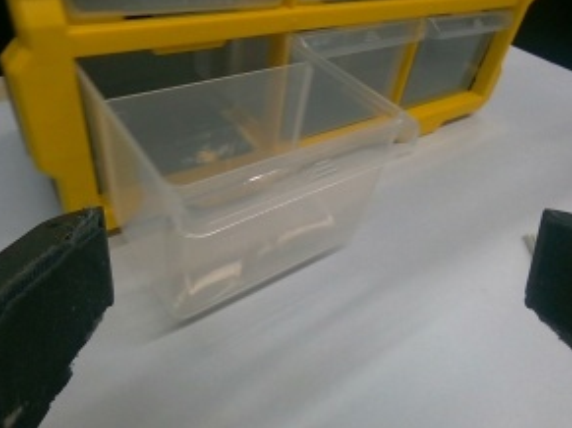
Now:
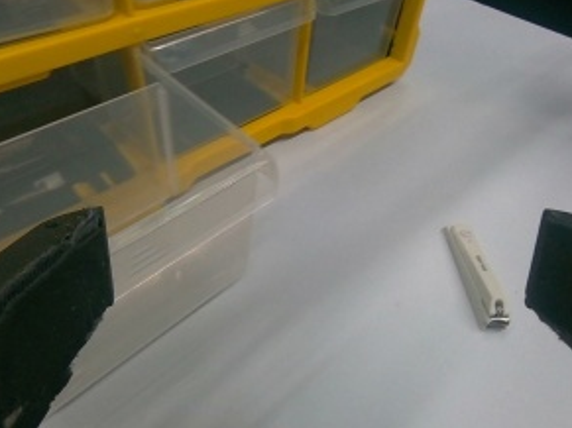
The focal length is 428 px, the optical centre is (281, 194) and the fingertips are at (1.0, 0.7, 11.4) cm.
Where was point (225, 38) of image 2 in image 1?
[355, 40]
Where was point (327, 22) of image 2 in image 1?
[427, 47]
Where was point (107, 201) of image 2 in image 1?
[224, 167]
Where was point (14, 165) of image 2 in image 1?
[182, 115]
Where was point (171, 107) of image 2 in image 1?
[313, 86]
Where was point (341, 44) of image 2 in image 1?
[433, 70]
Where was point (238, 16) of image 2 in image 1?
[366, 25]
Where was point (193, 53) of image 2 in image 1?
[331, 47]
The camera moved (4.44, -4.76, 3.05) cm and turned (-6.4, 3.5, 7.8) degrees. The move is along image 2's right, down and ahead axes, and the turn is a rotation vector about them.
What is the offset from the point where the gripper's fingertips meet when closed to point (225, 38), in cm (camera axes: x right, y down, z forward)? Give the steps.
In image 1: (355, 40)
Lens distortion: small
With the camera's turn undone = (355, 40) rotated by (6.4, -3.5, -7.8) degrees = (306, -22)
Parallax in x = 306 - 225 = 81 px
Pixels from centre = 306 - 281 = 25 px
Depth = (focal length * move right - pixels from centre * move ahead) / parallax = (428 * 4.44 - 25 * 3.05) / 81 = (1900.32 - 76.25) / 81 = 1824.07 / 81 = 22.5 cm
Right of the camera = (x - centre x) * depth / focal length = (225 - 281) * 22.5 / 428 = -2.9 cm
Down from the camera = (y - centre y) * depth / focal length = (38 - 194) * 22.5 / 428 = -8.2 cm
From the fingertips = (right, down, depth) - fingertips = (-2.9, -8.2, 22.5) - (1.0, 0.7, 11.4) = (-3.9, -8.9, 11.1) cm
Between the fingers? no
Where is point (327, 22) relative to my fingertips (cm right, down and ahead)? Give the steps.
In image 1: (427, 47)
Lens distortion: small
With the camera's turn undone = (427, 47) rotated by (6.4, -3.5, -7.8) degrees = (380, -23)
Parallax in x = 380 - 327 = 53 px
Pixels from centre = 380 - 281 = 99 px
Depth = (focal length * move right - pixels from centre * move ahead) / parallax = (428 * 4.44 - 99 * 3.05) / 53 = (1900.32 - 301.95) / 53 = 1598.37 / 53 = 30.2 cm
Right of the camera = (x - centre x) * depth / focal length = (327 - 281) * 30.2 / 428 = 3.2 cm
Down from the camera = (y - centre y) * depth / focal length = (22 - 194) * 30.2 / 428 = -12.1 cm
From the fingertips = (right, down, depth) - fingertips = (3.2, -12.1, 30.2) - (1.0, 0.7, 11.4) = (2.2, -12.8, 18.8) cm
Between the fingers? no
